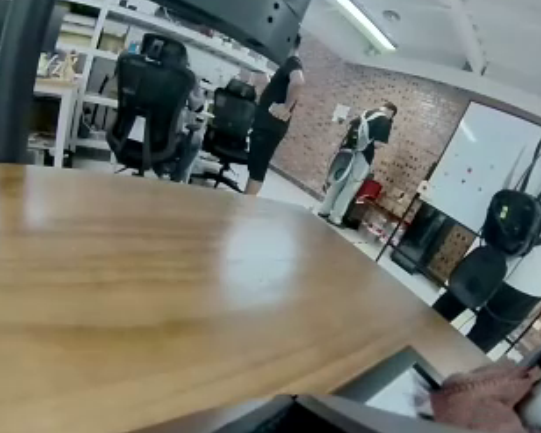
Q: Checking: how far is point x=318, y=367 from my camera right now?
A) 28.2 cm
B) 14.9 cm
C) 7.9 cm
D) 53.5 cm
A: B
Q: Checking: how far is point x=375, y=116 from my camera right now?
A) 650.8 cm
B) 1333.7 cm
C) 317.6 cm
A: C
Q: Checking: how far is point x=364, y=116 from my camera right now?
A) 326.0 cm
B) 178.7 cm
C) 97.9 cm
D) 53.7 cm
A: A
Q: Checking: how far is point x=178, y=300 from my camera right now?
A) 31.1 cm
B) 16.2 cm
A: B
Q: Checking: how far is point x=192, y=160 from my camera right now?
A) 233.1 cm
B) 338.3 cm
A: A
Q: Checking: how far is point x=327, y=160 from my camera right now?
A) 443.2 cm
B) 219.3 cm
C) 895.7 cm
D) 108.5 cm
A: A
